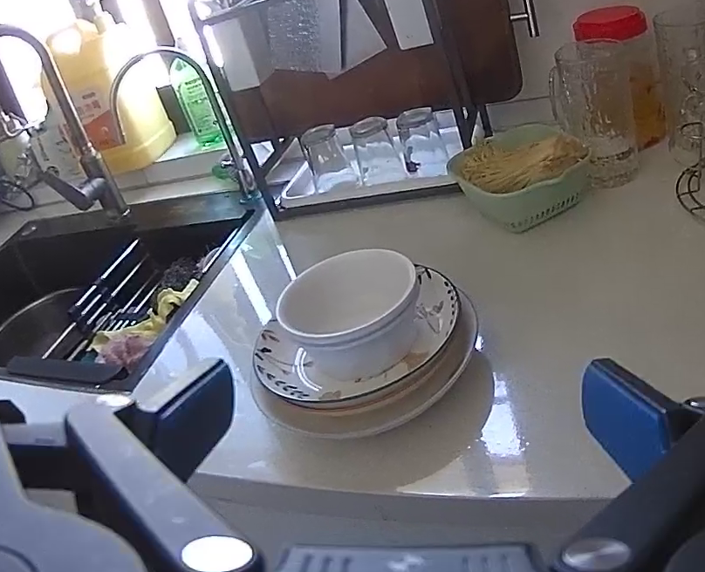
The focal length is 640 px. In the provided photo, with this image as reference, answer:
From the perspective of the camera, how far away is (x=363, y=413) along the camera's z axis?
0.47m

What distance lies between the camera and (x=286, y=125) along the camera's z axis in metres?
0.86

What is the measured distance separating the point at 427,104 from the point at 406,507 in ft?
1.73

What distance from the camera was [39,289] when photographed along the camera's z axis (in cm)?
122.8

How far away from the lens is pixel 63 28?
3.343ft

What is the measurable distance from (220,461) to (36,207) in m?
1.03

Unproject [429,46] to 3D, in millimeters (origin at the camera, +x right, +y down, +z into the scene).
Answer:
(92, -291, 743)

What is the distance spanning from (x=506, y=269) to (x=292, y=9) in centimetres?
37.8

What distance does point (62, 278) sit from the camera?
1.19m

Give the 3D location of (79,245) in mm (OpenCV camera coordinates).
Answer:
(-505, -64, 1117)

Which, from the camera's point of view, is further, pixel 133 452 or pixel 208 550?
pixel 133 452

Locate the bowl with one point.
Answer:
(352, 312)

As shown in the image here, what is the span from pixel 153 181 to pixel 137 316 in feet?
1.06

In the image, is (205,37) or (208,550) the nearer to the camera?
(208,550)

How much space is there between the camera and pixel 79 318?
886 millimetres

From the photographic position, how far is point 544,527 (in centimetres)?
40.7

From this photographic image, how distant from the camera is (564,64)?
0.64 m

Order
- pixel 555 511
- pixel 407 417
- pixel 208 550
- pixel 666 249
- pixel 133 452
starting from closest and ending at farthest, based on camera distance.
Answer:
pixel 208 550 < pixel 133 452 < pixel 555 511 < pixel 407 417 < pixel 666 249
